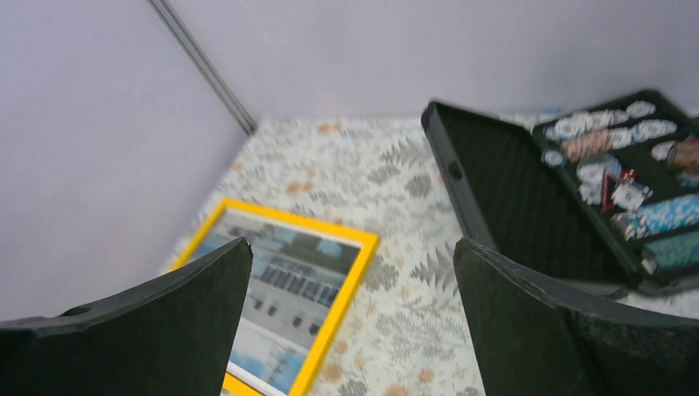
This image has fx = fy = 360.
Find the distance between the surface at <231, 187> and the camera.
~36.5 inches
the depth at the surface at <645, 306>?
~18.3 inches
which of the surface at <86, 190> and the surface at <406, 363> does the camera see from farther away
the surface at <86, 190>
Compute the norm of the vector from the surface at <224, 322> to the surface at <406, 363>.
~18.3 inches
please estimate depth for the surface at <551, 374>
~3.0 inches
